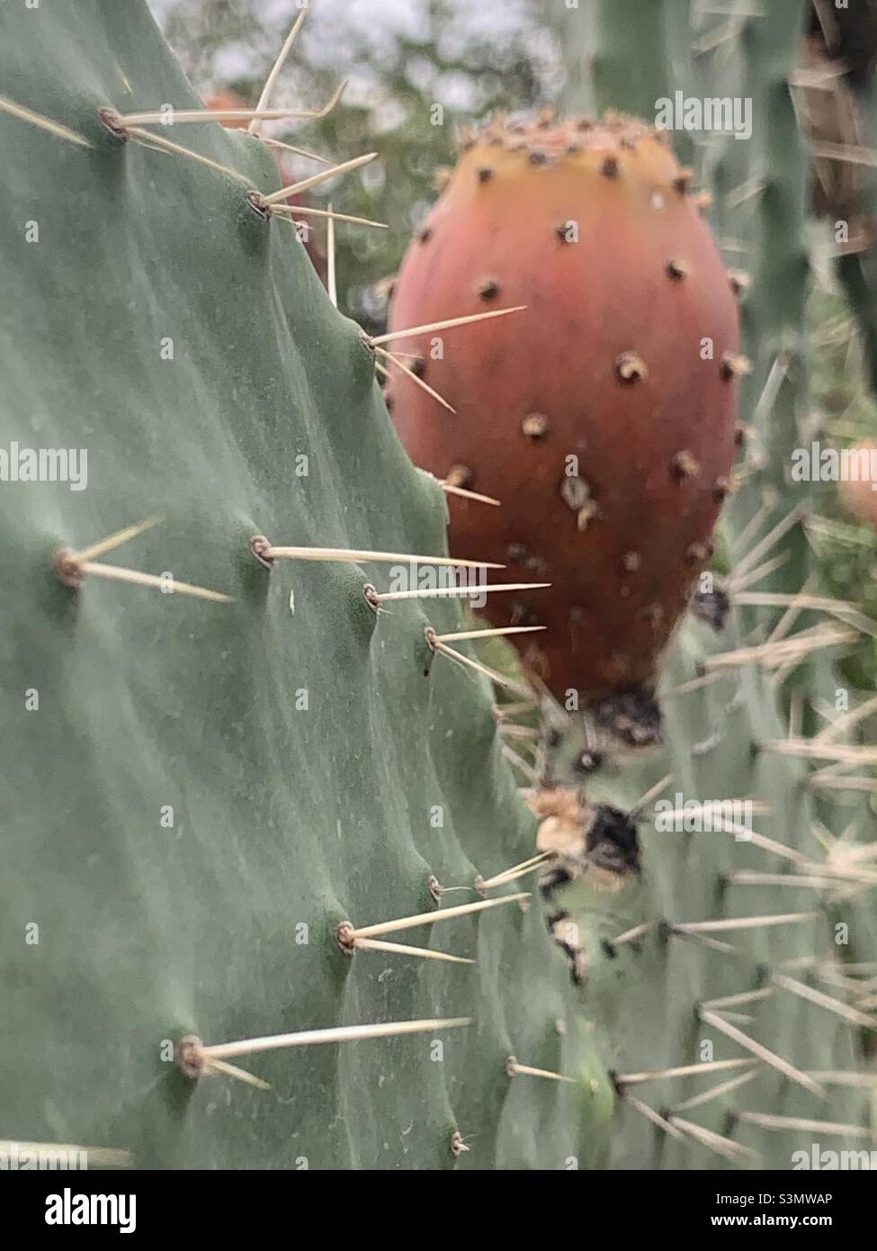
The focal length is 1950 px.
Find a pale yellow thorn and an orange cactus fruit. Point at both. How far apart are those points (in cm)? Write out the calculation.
Pale yellow thorn: pixel (328, 1038), depth ≈ 16.6 cm
Orange cactus fruit: pixel (578, 389), depth ≈ 24.4 cm
Offset in the image plane ≈ 7.0 cm
Depth offset = 24.4 - 16.6 = 7.8 cm
Straight-line distance = √(offset in the image plane² + depth offset²) = √(7.0² + 7.8²) = 10.5 cm
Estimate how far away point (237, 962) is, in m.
0.164
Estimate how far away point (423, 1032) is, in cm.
20.3
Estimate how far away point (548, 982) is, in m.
0.239
